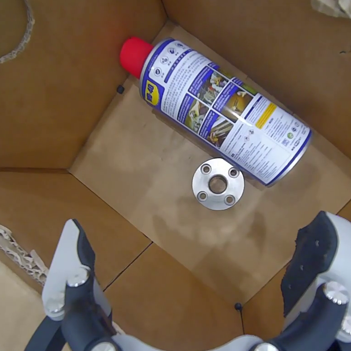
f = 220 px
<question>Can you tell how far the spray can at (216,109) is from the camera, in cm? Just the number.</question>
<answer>18.5</answer>
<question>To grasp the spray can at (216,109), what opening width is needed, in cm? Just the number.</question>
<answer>5.8</answer>
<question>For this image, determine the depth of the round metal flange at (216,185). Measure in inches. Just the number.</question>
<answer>10.3</answer>
